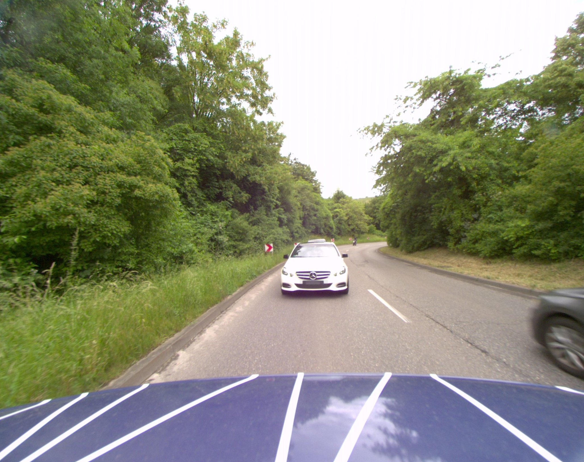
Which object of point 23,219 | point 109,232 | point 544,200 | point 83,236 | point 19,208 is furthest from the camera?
point 544,200

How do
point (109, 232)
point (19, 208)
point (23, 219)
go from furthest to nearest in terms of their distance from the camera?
point (109, 232) > point (19, 208) > point (23, 219)

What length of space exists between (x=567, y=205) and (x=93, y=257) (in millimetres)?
13153

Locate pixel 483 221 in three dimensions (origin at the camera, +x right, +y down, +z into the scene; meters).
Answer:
(8.87, -0.41, 11.66)

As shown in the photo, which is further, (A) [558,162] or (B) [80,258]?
(A) [558,162]

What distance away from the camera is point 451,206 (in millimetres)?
12958

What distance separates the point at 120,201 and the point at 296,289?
14.3ft

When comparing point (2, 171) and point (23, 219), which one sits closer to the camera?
point (23, 219)

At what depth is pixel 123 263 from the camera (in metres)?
6.42

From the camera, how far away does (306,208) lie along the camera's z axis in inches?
1496

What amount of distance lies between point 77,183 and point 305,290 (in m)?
5.07

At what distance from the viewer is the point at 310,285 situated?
625 centimetres

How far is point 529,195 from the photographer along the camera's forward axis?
26.1 feet

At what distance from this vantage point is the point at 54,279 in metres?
5.38

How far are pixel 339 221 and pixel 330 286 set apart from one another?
1753 inches

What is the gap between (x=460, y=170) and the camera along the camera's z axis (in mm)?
12507

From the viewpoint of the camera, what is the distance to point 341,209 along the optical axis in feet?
176

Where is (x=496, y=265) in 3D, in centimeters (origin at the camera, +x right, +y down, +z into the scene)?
(821, 139, 1000)

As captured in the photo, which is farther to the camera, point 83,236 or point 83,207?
point 83,236

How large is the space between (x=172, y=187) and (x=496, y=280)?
41.4 ft

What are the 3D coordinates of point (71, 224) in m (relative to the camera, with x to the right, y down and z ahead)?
(-3.66, -0.10, 4.47)

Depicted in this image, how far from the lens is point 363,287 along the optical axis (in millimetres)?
8560

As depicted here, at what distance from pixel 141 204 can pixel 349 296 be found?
5609 millimetres
